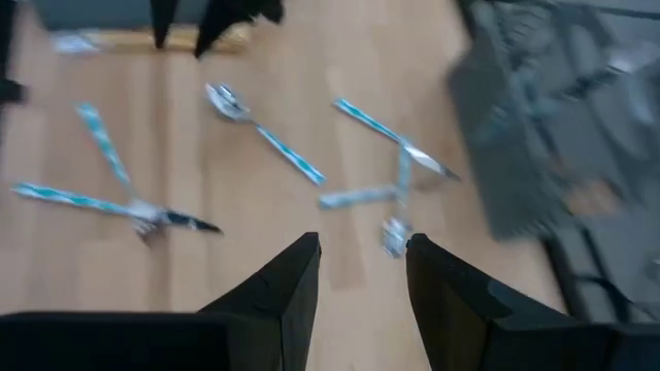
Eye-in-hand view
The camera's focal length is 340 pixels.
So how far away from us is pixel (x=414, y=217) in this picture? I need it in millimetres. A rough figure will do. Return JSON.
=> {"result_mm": 483}
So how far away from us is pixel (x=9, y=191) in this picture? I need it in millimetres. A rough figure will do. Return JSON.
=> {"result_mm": 377}
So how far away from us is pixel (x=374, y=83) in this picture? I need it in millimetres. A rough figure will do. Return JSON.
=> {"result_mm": 555}
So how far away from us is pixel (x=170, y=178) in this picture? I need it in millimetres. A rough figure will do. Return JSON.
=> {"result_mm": 424}
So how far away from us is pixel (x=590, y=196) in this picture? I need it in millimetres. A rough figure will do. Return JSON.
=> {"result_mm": 356}
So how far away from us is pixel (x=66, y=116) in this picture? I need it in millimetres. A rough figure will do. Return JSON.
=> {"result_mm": 421}
